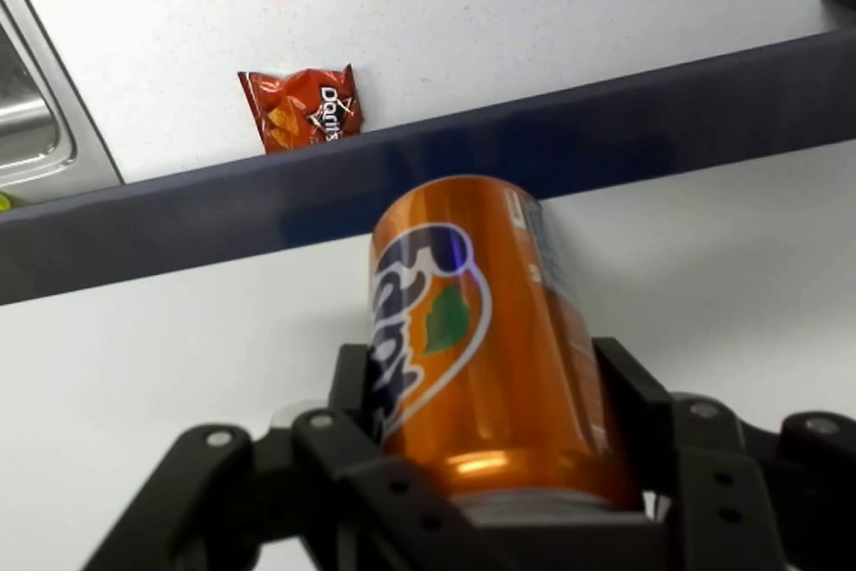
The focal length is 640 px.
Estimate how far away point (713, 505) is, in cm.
9.2
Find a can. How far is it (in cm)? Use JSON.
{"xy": [488, 402], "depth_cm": 12.2}
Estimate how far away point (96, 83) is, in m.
0.815
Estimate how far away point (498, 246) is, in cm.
15.3
